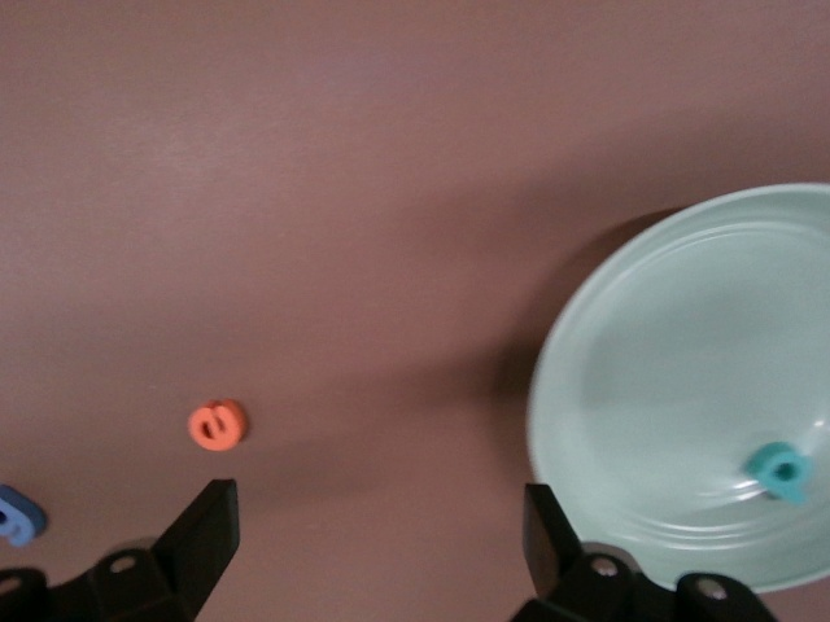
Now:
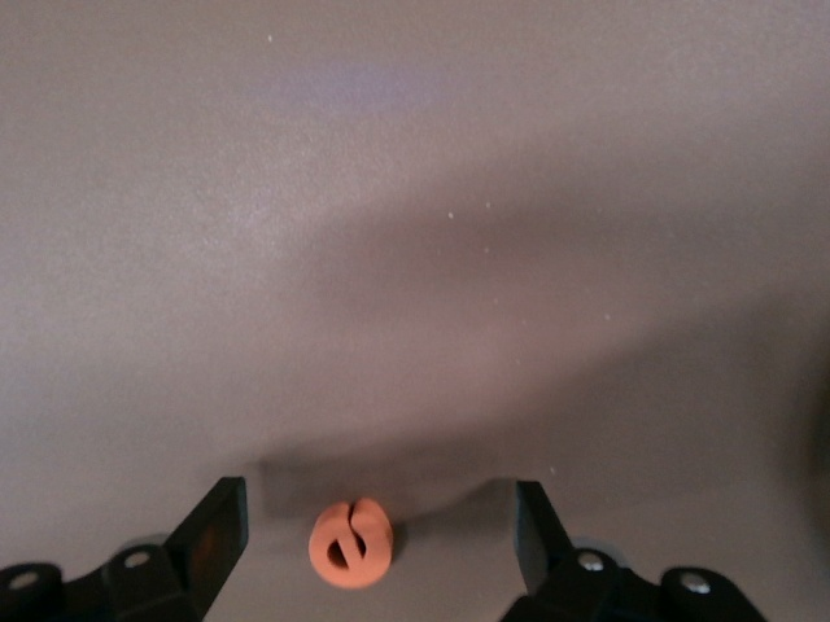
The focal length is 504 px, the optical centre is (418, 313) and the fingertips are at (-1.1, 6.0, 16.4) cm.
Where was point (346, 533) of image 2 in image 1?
[212, 418]
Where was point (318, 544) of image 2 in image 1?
[195, 422]
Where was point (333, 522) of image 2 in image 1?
[204, 410]
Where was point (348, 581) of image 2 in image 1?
[214, 445]
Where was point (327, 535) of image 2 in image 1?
[200, 417]
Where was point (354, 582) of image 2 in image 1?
[218, 447]
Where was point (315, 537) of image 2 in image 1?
[193, 417]
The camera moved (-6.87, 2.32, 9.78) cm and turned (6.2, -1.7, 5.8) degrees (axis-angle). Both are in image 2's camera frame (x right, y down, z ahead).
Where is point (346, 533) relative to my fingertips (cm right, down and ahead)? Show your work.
Match in image 1: (212, 418)
Lens distortion: small
Without the rotation = (212, 418) rotated by (-6.2, 1.7, -5.8) degrees = (238, 495)
Parallax in x = 238 − 346 = -108 px
Pixels from centre = 238 − 418 = -180 px
Depth = (focal length × move right − pixels from centre × move ahead) ÷ parallax = (504 × (-6.87) − (-180) × 9.78) ÷ (-108) = (-3462.48 − (-1760.4)) ÷ (-108) = -1702.08 ÷ (-108) = 15.8 cm
Right of the camera = (x − centre x) × depth ÷ focal length = (346 − 418) × 15.8 ÷ 504 = -2.3 cm
Down from the camera = (y − centre y) × depth ÷ focal length = (533 − 313) × 15.8 ÷ 504 = 6.9 cm
Offset = (right, down, depth) − fingertips = (-2.3, 6.9, 15.8) − (-1.1, 6.0, 16.4) = (-1.2, 0.9, -0.6) cm
Would closing now pinch that exact spot? yes
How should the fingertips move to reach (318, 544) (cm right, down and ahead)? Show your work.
Match in image 1: (195, 422)
Lens distortion: small
Without the rotation = (195, 422) rotated by (-6.2, 1.7, -5.8) degrees = (221, 501)
Parallax in x = 221 − 318 = -97 px
Pixels from centre = 221 − 418 = -197 px
Depth = (focal length × move right − pixels from centre × move ahead) ÷ parallax = (504 × (-6.87) − (-197) × 9.78) ÷ (-97) = (-3462.48 − (-1926.66)) ÷ (-97) = -1535.82 ÷ (-97) = 15.8 cm
Right of the camera = (x − centre x) × depth ÷ focal length = (318 − 418) × 15.8 ÷ 504 = -3.1 cm
Down from the camera = (y − centre y) × depth ÷ focal length = (544 − 313) × 15.8 ÷ 504 = 7.2 cm
Offset = (right, down, depth) − fingertips = (-3.1, 7.2, 15.8) − (-1.1, 6.0, 16.4) = (-2.0, 1.2, -0.6) cm
Would closing now pinch that exact spot? maybe
